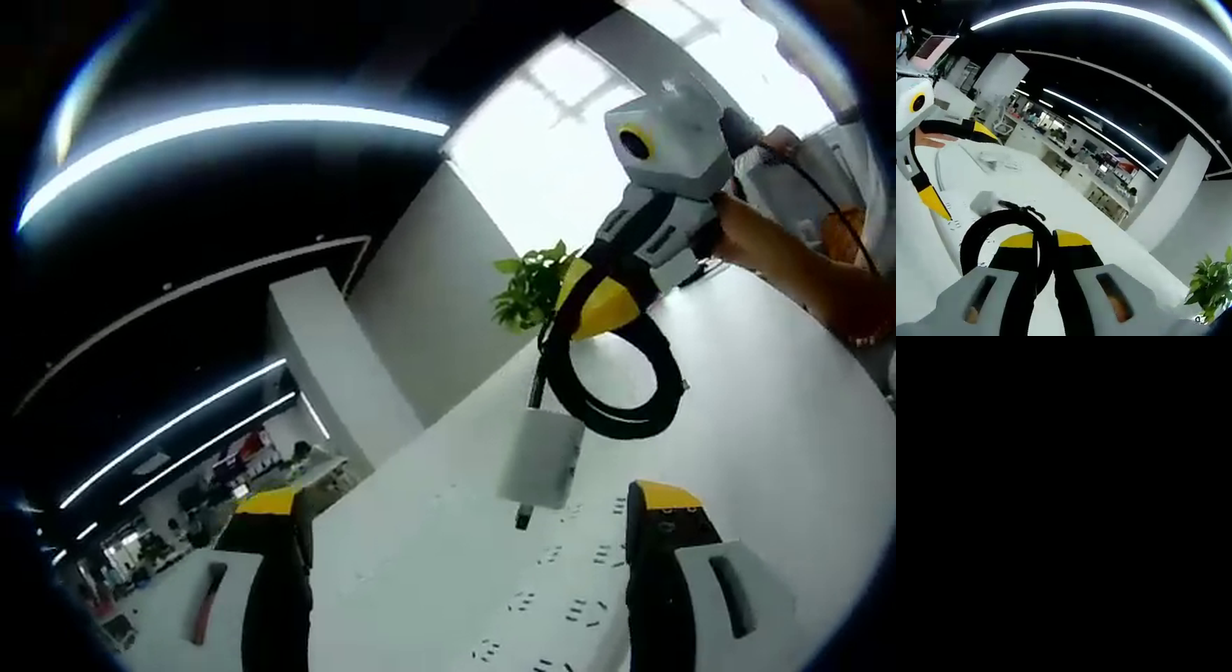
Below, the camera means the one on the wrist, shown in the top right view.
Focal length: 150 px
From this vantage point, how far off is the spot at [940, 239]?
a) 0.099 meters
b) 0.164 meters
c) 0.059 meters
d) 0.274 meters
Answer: b)
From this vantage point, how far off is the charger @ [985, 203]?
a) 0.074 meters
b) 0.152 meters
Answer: b)
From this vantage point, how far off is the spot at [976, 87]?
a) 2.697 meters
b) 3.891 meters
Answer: b)
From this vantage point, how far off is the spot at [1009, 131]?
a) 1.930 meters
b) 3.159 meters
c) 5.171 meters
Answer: b)
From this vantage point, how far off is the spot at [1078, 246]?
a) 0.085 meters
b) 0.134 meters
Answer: a)
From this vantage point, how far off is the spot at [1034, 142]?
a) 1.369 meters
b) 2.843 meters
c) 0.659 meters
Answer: b)
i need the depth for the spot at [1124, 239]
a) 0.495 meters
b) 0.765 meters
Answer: b)
